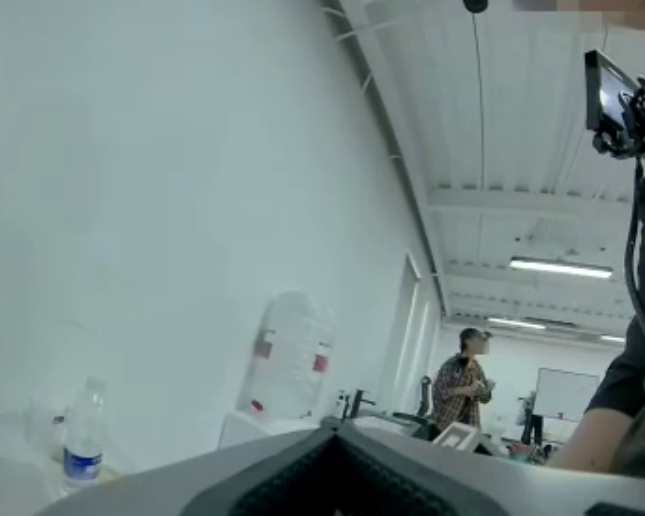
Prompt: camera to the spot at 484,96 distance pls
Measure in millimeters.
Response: Close to 1668 mm.

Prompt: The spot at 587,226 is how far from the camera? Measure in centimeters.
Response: Depth: 222.2 cm.

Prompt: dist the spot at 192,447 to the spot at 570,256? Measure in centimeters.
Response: The distance is about 392.3 cm.

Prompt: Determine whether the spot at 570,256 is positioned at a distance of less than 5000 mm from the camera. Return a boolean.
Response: True

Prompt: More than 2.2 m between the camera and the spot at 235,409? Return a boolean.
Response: False

